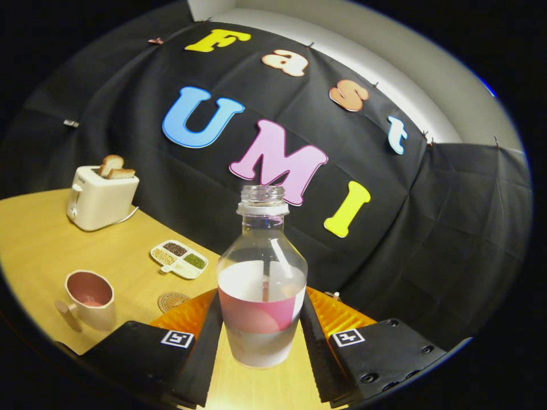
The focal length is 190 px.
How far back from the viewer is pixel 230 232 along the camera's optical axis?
0.727 m

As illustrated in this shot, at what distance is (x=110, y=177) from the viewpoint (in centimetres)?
35.8

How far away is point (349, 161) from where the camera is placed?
0.778 m

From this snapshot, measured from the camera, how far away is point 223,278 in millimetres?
103

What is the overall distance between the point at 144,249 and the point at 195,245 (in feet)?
0.684

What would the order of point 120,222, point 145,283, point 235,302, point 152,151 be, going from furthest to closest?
1. point 152,151
2. point 120,222
3. point 145,283
4. point 235,302

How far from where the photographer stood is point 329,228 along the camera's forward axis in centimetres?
80.0

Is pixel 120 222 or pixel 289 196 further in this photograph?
pixel 289 196

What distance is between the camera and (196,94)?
61.8 cm

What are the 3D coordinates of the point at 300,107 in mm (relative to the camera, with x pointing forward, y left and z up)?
(707, -123, 490)

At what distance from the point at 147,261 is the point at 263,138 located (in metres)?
0.636

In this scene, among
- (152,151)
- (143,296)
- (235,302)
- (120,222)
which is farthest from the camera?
(152,151)

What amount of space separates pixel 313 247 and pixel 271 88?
0.836m

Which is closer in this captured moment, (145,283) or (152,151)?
(145,283)

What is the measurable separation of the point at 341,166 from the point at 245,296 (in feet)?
2.601

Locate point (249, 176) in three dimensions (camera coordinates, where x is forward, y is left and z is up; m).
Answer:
(0.710, 0.090, 0.128)

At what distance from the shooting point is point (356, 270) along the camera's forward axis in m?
0.872

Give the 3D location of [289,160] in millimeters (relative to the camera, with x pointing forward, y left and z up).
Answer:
(728, -64, 206)

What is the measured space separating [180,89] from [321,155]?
71.9 centimetres

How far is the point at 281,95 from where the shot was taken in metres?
0.685

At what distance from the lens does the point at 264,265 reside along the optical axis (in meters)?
0.100

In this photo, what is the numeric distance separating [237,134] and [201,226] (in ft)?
1.469

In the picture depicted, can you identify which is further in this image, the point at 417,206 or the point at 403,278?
the point at 417,206
